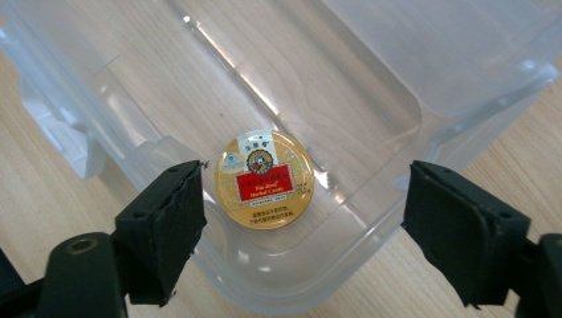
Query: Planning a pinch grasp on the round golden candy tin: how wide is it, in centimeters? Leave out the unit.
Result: 7
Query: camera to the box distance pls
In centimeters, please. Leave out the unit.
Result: 24
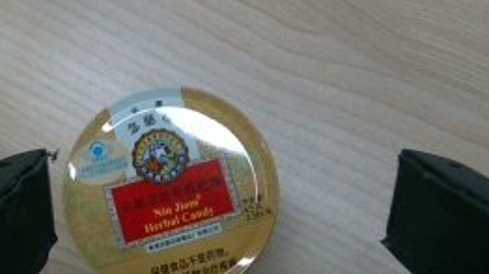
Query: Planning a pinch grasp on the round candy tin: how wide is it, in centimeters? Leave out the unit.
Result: 7
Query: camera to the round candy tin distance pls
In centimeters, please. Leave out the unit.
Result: 13
